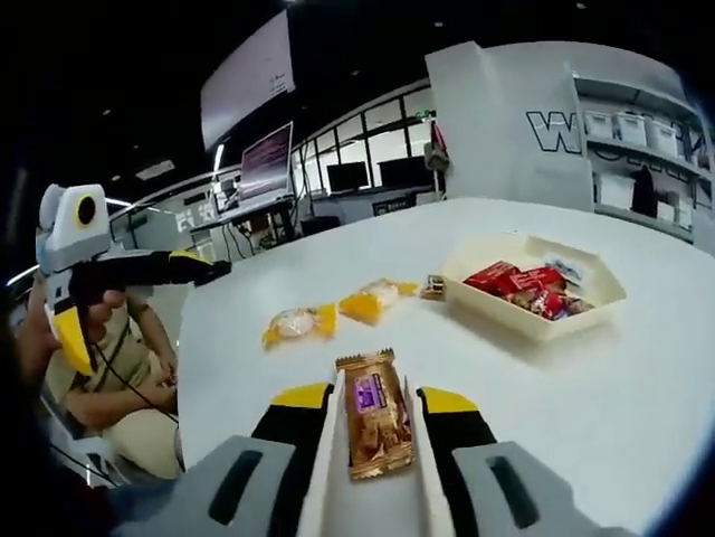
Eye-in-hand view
distance camera to the cream hexagonal plastic tray at (535, 316) = 13.3 cm
distance camera to point (331, 301) = 27.6 cm
distance camera to point (432, 177) = 259.7 cm
distance camera to the brown-and-purple foil snack packet at (374, 411) = 11.0 cm
